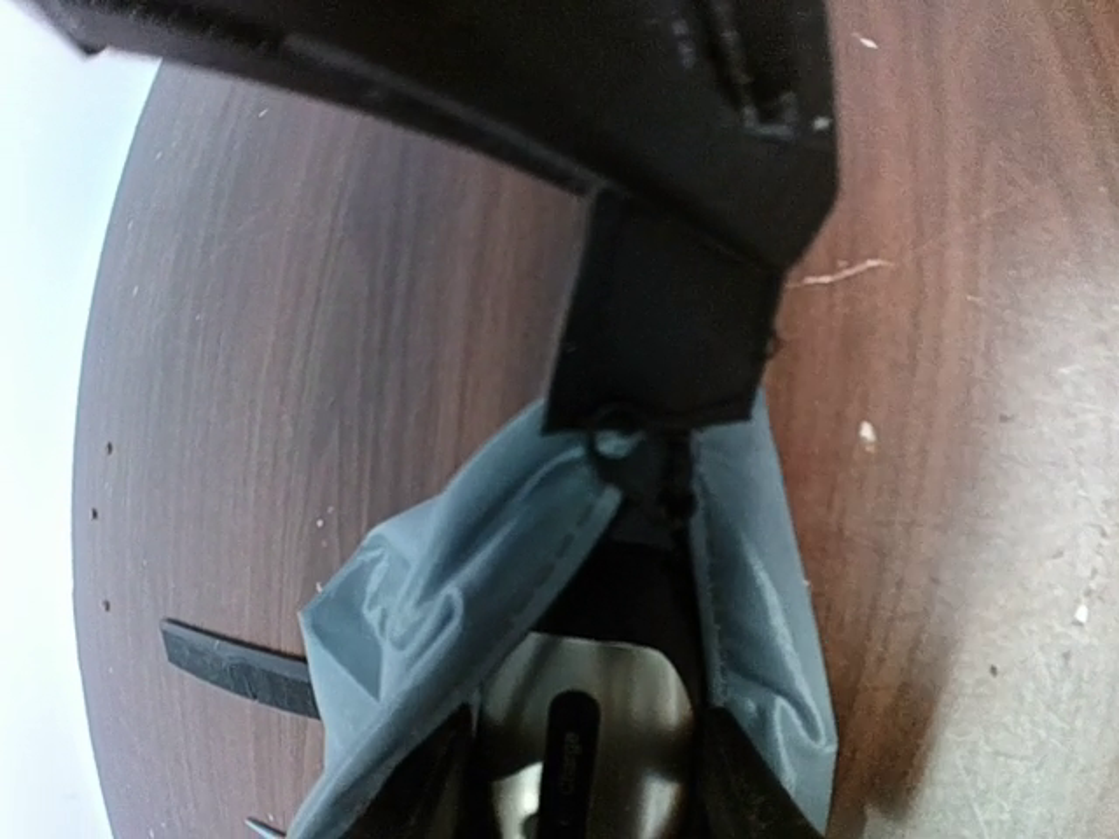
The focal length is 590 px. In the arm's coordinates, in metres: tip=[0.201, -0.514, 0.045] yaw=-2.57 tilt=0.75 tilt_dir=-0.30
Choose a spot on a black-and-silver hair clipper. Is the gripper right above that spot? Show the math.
Black-and-silver hair clipper: at (579, 726)
Going straight down, the gripper lands at: (581, 742)
Gap right in the picture ≈ 0.009 m
Gap up in the picture ≈ 0.010 m
Picture right, in the arm's axes = (cos(yaw), sin(yaw)) = (cos(-2.57), sin(-2.57)) = (-0.841, -0.541)
Picture up, in the arm's axes = (-sin(yaw), cos(yaw)) = (0.541, -0.841)
Move = gap right × picture right + gap up × picture up = 0.009 × (-0.841, -0.541) + 0.010 × (0.541, -0.841) = (-0.002, -0.013) m
Goal = tip + move = (0.201, -0.514) + (-0.002, -0.013) = (0.199, -0.527) m
Length of the move = √((-0.002)² + (-0.013)²) = 0.013 m
Lined up (within 0.02 m)? 0.013 < 0.02, so yes
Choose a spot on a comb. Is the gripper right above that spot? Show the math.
Comb: at (236, 666)
Going straight down, the gripper lands at: (581, 742)
Gap right in the picture ≈ -0.185 m
Gap up in the picture ≈ -0.031 m, ignoring height (the point only appears above the landing spot because of the viewpoint)
Picture right, in the arm's axes = (cos(yaw), sin(yaw)) = (cos(-2.57), sin(-2.57)) = (-0.841, -0.541)
Picture up, in the arm's axes = (-sin(yaw), cos(yaw)) = (0.541, -0.841)
Move = gap right × picture right + gap up × picture up = -0.185 × (-0.841, -0.541) + (-0.031) × (0.541, -0.841) = (0.139, 0.126) m
Goal = tip + move = (0.201, -0.514) + (0.139, 0.126) = (0.340, -0.388) m
Length of the move = √(0.139² + 0.126²) = 0.188 m
Lined up (within 0.02 m)? 0.188 ≥ 0.02, so no
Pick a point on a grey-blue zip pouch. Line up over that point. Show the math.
Grey-blue zip pouch: at (437, 612)
Going straight down, the gripper lands at: (581, 742)
Gap right in the picture ≈ -0.002 m
Gap up in the picture ≈ 0.028 m
Picture right, in the arm's axes = (cos(yaw), sin(yaw)) = (cos(-2.57), sin(-2.57)) = (-0.841, -0.541)
Picture up, in the arm's axes = (-sin(yaw), cos(yaw)) = (0.541, -0.841)
Move = gap right × picture right + gap up × picture up = -0.002 × (-0.841, -0.541) + 0.028 × (0.541, -0.841) = (0.017, -0.022) m
Goal = tip + move = (0.201, -0.514) + (0.017, -0.022) = (0.218, -0.536) m
Length of the move = √(0.017² + (-0.022)²) = 0.028 m
Lined up already (within 0.02 m)? 0.028 ≥ 0.02, so no
